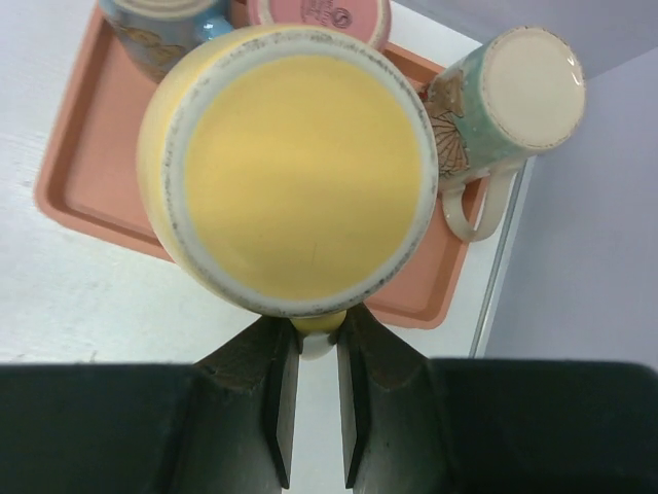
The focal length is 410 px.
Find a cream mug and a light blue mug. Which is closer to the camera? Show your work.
Cream mug: pixel (289, 174), depth ~ 7.2 cm
Light blue mug: pixel (158, 31), depth ~ 22.7 cm
Depths: 7.2 < 22.7
Closer to the camera: cream mug
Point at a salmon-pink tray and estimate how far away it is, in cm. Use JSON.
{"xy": [87, 192], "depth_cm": 30.5}
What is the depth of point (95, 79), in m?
0.302
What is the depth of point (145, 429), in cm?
3.0
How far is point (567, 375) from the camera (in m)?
0.033
